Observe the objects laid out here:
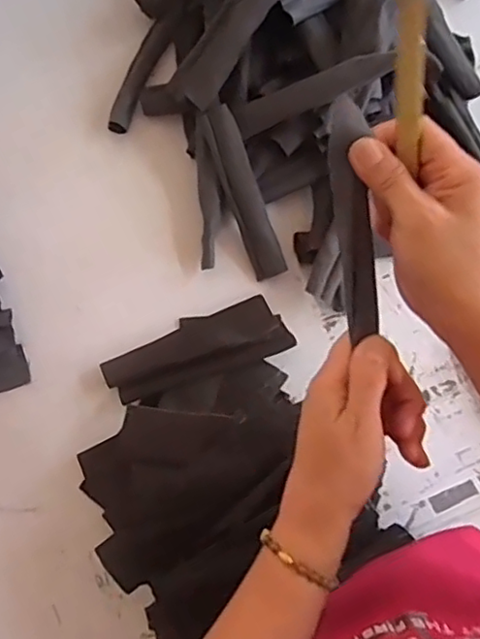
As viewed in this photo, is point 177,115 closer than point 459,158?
No

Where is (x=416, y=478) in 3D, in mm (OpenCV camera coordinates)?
(181, 162, 681)

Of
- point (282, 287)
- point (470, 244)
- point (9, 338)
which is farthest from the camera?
point (282, 287)

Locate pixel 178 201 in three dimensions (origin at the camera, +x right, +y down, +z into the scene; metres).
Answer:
(-0.068, -0.133, 0.675)

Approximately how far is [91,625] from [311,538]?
1.093 ft

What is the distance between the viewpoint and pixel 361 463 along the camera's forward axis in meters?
0.385

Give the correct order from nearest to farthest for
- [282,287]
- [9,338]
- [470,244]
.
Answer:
[470,244] → [9,338] → [282,287]

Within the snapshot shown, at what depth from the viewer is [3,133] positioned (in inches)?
25.96

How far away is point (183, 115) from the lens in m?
0.687

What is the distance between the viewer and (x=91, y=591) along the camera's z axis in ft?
2.027

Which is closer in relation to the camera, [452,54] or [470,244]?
[470,244]

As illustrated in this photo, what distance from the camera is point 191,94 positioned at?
0.627 m

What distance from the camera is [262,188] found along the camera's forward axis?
0.670 meters

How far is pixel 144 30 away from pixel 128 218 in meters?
0.224

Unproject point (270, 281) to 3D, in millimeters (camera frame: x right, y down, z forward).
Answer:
(32, -43, 684)

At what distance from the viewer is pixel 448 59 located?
67.5 centimetres

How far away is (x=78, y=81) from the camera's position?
0.675 meters

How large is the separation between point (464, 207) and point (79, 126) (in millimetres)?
462

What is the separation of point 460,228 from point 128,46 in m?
0.487

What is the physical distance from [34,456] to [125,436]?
0.108 m

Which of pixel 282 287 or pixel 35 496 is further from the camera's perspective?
pixel 282 287

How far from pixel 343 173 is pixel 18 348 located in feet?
1.307

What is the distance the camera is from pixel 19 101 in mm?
667
